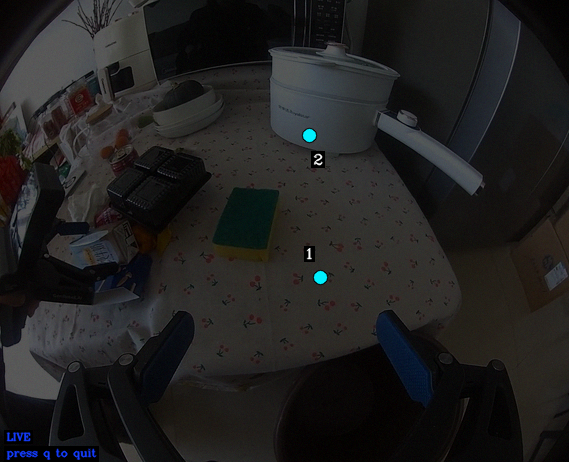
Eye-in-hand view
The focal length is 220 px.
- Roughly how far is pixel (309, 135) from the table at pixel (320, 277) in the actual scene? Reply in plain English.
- Around 23.9 centimeters.
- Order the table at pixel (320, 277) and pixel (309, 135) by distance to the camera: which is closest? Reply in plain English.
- Closer: the table at pixel (320, 277)
